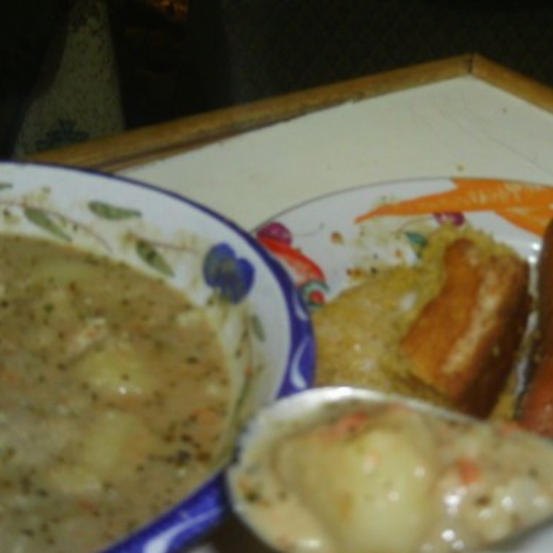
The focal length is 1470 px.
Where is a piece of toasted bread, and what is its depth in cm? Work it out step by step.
Pixel: (431, 324)
Opposite edges: (317, 365), (527, 289)
Apparent span = √((527 − 317)² + (365 − 289)²) = 223 px
Actual span ≈ 9.7 cm
Distance = focal length × actual span ÷ apparent span = 1470 × 9.7 ÷ 223 = 63.9 cm
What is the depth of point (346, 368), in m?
0.634
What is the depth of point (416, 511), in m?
0.479
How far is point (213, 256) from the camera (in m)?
0.583
